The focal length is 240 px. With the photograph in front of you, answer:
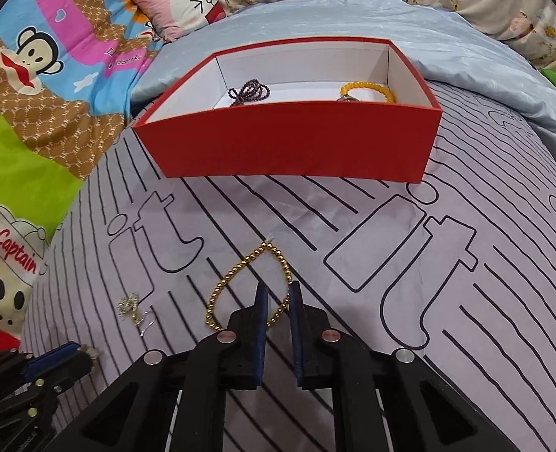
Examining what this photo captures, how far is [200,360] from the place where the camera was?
6.2cm

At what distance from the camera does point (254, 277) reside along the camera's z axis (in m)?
0.14

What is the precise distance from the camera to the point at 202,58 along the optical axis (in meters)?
0.33

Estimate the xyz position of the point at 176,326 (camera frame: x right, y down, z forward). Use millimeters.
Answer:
(-66, 64, 135)

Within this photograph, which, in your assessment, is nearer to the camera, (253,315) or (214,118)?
(253,315)

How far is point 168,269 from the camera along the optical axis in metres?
0.16

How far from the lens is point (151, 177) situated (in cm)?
22.1

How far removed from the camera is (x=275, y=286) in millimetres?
138

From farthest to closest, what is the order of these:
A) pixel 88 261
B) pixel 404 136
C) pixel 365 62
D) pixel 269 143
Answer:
pixel 365 62, pixel 88 261, pixel 269 143, pixel 404 136

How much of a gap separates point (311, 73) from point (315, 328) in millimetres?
295

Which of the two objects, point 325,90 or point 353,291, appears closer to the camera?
point 353,291

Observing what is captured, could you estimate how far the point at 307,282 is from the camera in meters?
0.14

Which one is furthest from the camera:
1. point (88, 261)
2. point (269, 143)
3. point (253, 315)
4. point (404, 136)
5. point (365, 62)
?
point (365, 62)

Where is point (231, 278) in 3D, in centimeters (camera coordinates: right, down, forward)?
(-2.9, 3.3, 14.6)

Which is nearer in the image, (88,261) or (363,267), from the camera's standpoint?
(363,267)

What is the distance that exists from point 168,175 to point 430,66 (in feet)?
1.17

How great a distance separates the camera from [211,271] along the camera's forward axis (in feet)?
0.49

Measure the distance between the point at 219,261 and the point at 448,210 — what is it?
6.48 inches

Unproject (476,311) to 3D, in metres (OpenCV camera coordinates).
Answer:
(0.120, 0.051, 0.101)

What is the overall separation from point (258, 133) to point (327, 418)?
17.5 centimetres

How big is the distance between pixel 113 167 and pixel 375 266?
0.32 m

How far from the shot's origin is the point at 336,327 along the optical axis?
0.12m

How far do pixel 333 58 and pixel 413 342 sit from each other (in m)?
0.30
